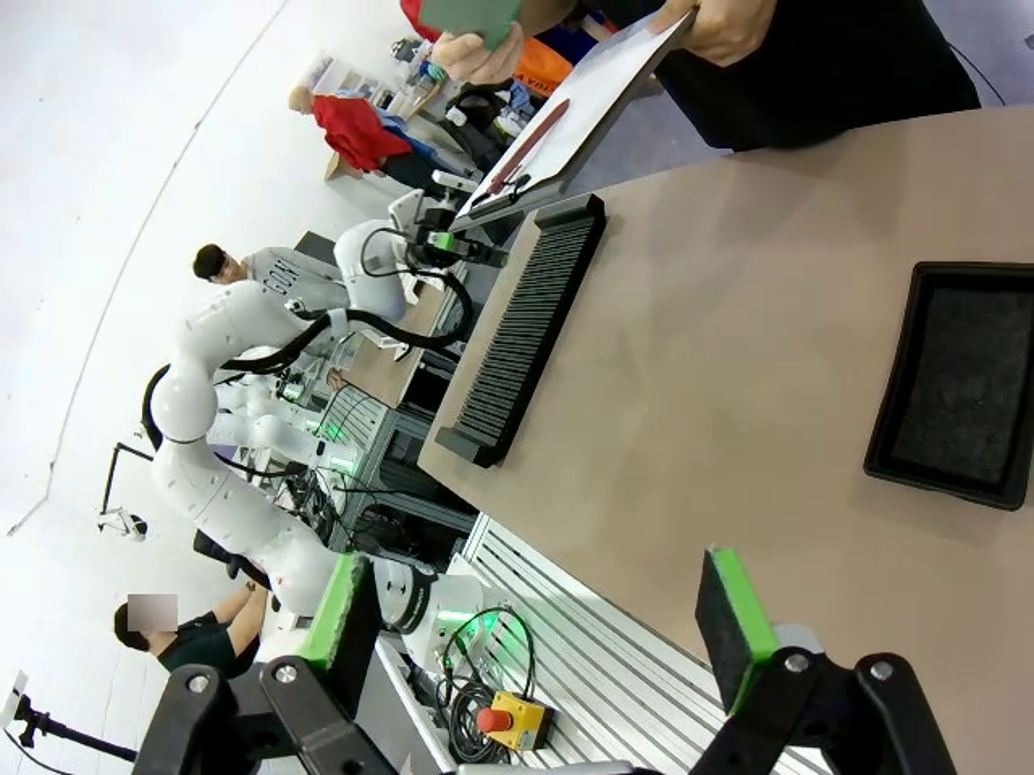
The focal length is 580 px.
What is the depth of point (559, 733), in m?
0.758
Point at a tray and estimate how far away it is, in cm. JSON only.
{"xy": [962, 386], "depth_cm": 35.5}
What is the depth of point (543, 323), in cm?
92.3
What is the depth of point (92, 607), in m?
3.435
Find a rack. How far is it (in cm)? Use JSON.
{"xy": [525, 323], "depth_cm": 97.3}
